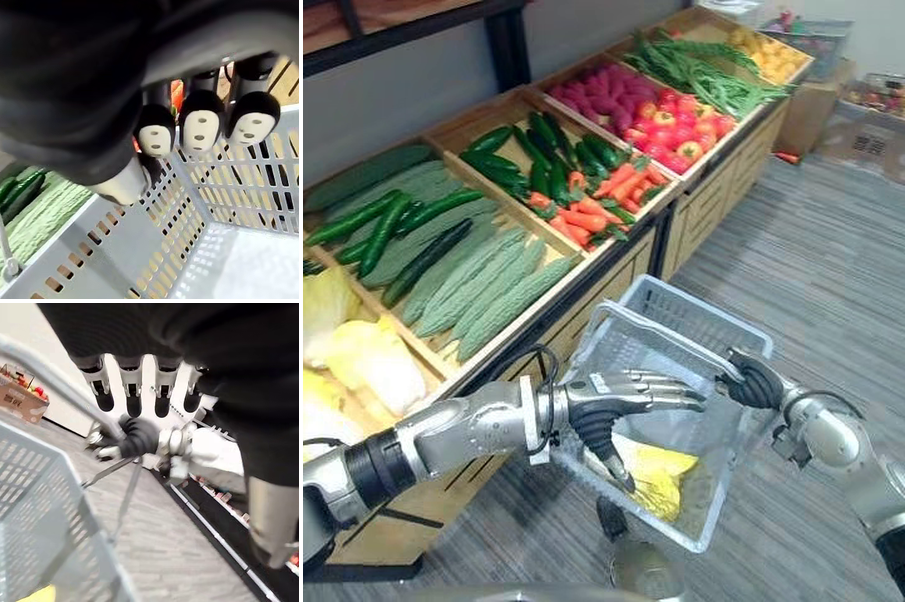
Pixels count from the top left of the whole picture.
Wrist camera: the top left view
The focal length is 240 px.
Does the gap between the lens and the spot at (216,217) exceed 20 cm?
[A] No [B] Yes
[B] Yes
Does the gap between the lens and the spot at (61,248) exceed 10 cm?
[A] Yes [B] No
[A] Yes
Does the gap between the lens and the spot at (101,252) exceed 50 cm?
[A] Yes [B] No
[B] No
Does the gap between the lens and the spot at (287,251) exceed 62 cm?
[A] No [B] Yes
[A] No
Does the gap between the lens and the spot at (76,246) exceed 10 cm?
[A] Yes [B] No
[A] Yes
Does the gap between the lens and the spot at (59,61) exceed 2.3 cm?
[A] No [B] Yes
[B] Yes
